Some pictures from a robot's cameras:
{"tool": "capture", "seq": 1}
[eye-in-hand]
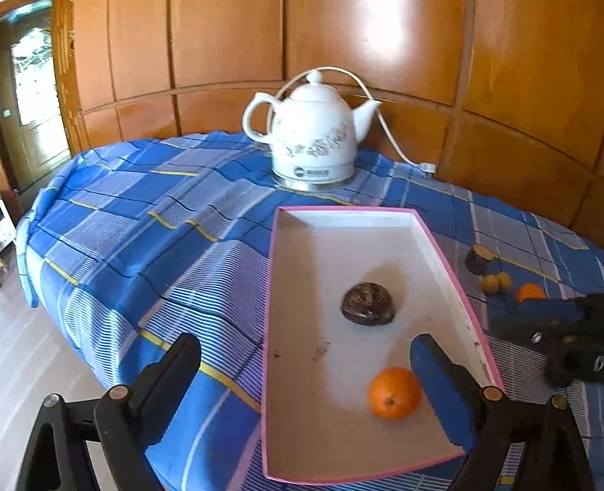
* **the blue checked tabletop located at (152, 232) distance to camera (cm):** 34.2
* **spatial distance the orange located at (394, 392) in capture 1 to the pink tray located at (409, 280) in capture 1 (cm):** 14.5
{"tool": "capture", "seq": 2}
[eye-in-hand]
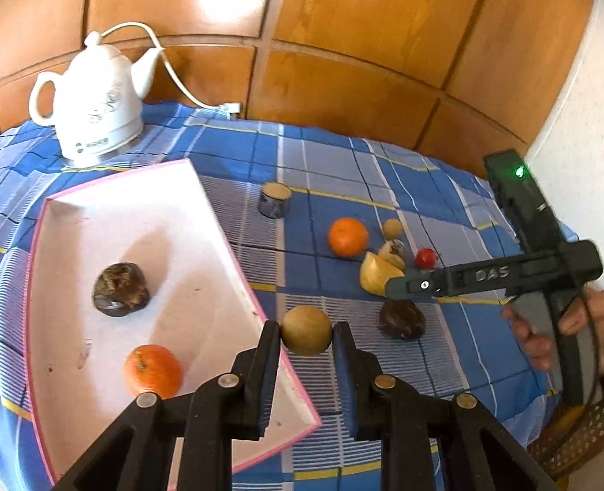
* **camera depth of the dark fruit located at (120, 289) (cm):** 16.5
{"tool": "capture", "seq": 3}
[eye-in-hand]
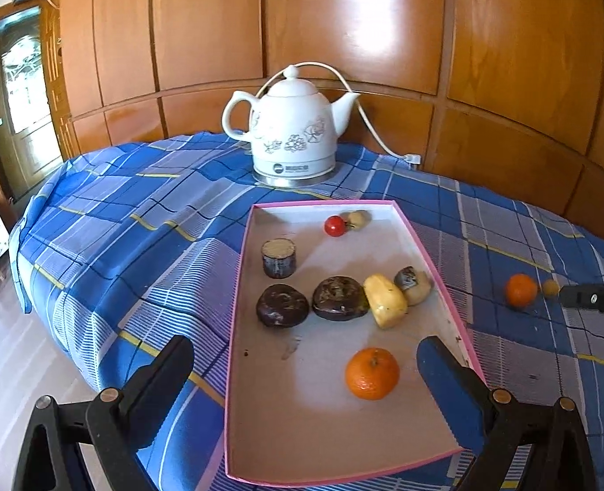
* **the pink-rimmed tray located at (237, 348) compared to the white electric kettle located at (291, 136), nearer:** pink-rimmed tray
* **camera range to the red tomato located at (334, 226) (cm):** 31.4
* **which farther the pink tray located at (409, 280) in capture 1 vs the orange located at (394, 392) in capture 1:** pink tray
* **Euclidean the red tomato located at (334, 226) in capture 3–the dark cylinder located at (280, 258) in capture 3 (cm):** 8.7
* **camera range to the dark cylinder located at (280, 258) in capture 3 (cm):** 26.0
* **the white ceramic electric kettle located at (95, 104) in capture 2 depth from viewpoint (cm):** 24.5
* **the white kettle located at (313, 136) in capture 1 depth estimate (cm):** 39.0
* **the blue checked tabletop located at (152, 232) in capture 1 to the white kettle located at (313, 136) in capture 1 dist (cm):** 27.6
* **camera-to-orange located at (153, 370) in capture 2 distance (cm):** 12.8
